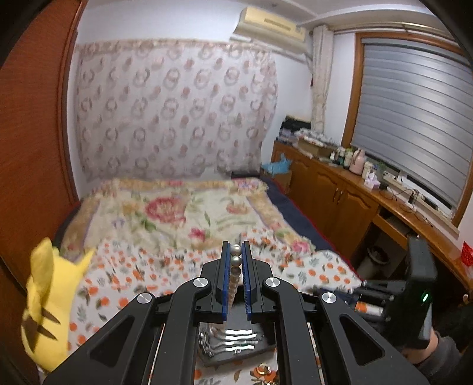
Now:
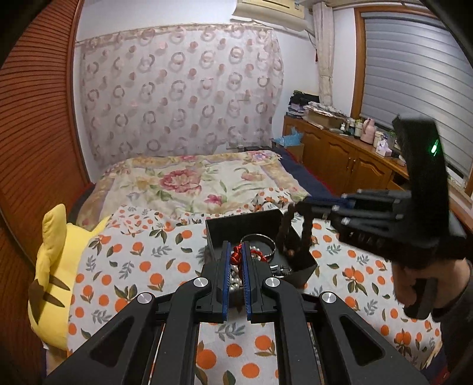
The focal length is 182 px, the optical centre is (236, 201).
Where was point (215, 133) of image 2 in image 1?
[204, 156]
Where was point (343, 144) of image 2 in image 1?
[331, 175]
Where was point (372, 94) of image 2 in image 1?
[365, 123]
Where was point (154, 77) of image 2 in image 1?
[148, 93]
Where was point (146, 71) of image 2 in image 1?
[140, 86]
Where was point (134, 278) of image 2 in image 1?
hidden
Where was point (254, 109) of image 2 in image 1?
[244, 133]
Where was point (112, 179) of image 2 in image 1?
[98, 201]
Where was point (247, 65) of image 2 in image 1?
[242, 87]
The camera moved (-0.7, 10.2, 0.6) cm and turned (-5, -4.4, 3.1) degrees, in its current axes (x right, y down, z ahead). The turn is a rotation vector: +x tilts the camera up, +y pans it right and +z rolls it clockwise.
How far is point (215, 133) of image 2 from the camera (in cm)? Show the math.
In image 1: (204, 156)
Lens distortion: small
Corrected for the turn = (204, 156) rotated by (5, 4.4, -3.1) degrees = (215, 141)
Disparity in y = 141 - 133 = 8 px, too small to triangulate
Estimated depth: about 198.0 cm
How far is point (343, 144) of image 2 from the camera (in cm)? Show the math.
In image 1: (331, 175)
Lens distortion: too large to triangulate
Estimated depth: about 135.0 cm
